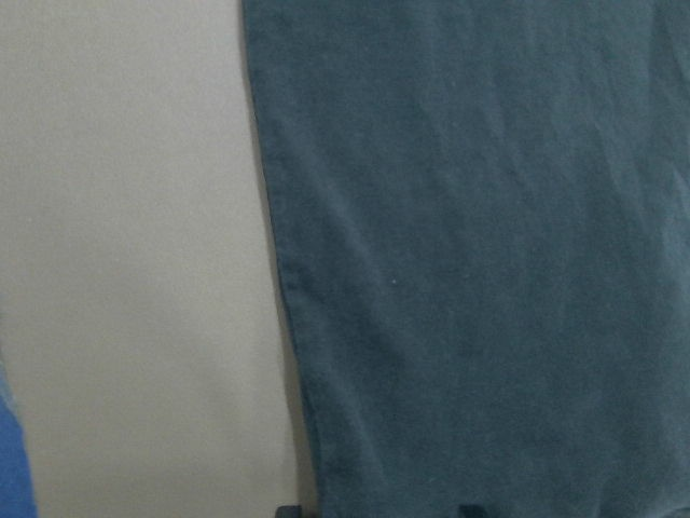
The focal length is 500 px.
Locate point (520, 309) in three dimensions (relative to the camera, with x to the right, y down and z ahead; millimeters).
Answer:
(65, 18, 187)

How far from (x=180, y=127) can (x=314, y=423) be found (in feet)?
0.342

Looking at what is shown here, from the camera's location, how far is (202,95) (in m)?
0.165

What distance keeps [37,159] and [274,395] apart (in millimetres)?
101

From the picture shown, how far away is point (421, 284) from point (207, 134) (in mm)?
88

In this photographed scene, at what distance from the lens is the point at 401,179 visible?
0.593 ft

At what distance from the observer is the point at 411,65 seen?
0.188 m

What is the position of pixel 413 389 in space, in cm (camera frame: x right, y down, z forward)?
(2.3, 4.3, 17.0)

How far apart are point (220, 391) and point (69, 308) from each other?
5.0cm

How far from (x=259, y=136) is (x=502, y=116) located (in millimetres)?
97

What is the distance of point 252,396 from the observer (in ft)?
0.512

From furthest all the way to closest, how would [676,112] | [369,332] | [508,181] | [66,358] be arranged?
[676,112] > [508,181] > [369,332] > [66,358]

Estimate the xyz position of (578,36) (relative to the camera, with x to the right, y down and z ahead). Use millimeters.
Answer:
(97, -94, 209)

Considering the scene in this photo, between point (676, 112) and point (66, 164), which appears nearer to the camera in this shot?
point (66, 164)

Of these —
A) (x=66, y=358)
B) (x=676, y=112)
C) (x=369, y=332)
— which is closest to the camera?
(x=66, y=358)

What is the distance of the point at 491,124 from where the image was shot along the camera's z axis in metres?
0.195

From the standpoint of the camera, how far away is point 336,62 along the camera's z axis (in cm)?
18.0

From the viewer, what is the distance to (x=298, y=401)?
160mm

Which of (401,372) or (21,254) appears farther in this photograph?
(401,372)

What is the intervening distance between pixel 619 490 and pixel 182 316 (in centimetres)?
16.9

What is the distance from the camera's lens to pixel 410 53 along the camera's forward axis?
188mm

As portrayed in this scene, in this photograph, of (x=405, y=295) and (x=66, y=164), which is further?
(x=405, y=295)

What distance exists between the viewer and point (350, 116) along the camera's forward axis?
0.586 ft
